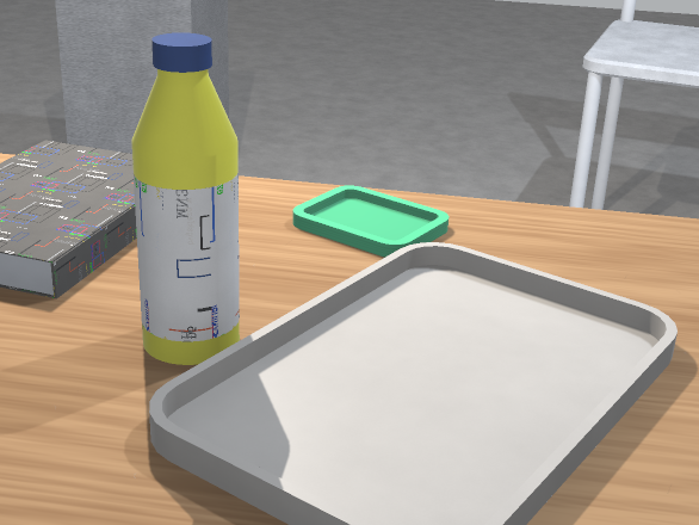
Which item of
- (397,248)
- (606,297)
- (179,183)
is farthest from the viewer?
(397,248)

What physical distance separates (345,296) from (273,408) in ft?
0.394

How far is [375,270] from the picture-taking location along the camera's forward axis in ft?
2.127

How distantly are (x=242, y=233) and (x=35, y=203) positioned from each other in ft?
0.474

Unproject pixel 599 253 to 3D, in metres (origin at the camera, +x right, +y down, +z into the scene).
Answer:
(0.178, -0.006, 0.727)

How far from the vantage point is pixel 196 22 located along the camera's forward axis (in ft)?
6.620

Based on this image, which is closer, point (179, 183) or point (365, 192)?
point (179, 183)

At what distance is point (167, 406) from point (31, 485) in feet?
0.252

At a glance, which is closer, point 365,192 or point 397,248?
point 397,248

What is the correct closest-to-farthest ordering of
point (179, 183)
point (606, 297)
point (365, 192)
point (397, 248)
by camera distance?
point (179, 183)
point (606, 297)
point (397, 248)
point (365, 192)

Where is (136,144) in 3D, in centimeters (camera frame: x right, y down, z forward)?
(-11.0, -6.1, 52.7)

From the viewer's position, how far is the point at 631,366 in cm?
58.0

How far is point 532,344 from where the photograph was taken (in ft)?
1.965

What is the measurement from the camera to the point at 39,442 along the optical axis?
0.498 metres

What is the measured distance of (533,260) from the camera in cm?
71.2

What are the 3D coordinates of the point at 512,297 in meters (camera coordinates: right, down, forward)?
(0.104, 0.023, 0.652)

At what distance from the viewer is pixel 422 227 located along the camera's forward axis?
2.400 ft

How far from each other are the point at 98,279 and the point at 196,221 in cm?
15.4

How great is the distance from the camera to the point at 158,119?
1.699 ft

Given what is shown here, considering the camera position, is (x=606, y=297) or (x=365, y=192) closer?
(x=606, y=297)

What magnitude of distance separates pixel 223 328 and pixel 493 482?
0.178m

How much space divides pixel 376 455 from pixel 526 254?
0.272m

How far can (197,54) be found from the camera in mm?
510
